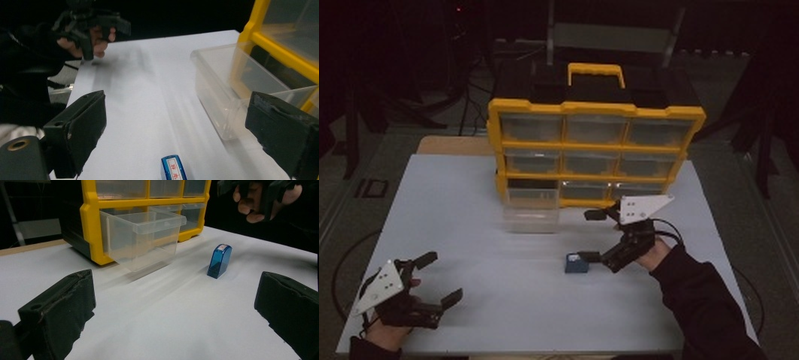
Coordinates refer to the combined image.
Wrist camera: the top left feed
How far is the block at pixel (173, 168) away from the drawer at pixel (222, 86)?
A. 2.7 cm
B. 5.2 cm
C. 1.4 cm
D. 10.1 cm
D
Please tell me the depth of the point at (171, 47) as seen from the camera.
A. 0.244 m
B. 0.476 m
B
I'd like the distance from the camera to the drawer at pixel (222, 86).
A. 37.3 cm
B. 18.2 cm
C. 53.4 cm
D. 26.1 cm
B
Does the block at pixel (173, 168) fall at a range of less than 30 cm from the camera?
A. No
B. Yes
B
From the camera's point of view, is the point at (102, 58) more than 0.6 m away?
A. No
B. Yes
A
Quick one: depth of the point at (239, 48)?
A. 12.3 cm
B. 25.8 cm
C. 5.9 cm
B
